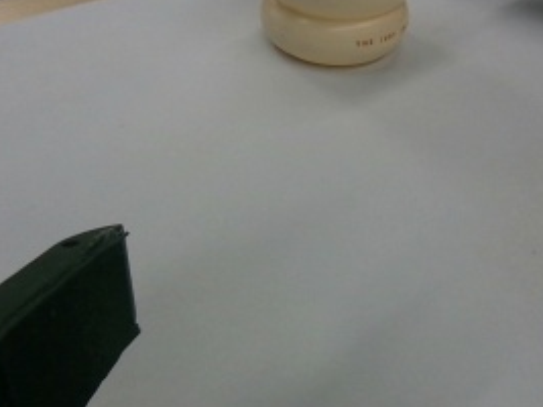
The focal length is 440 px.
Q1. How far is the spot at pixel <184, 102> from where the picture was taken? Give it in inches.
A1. 10.9

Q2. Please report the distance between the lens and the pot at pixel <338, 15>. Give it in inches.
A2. 10.5

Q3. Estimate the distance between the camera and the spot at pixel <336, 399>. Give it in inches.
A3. 6.1

